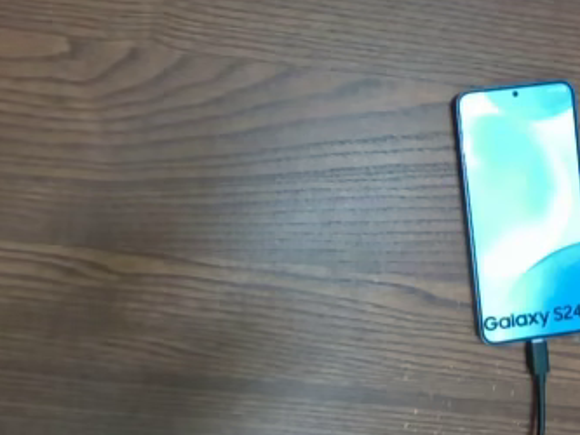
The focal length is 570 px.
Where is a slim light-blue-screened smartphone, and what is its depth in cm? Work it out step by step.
Position in the image: (516, 120)
Endpoints: (512, 87), (539, 337)
Apparent span = √((539 - 512)² + (337 - 87)²) = 251 px
Physical span ≈ 15.5 cm
Depth = focal length · physical span / apparent span = 570 · 15.5 / 251 = 35.2 cm
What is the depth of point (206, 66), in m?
0.337
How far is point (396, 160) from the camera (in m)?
0.349
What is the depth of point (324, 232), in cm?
34.8
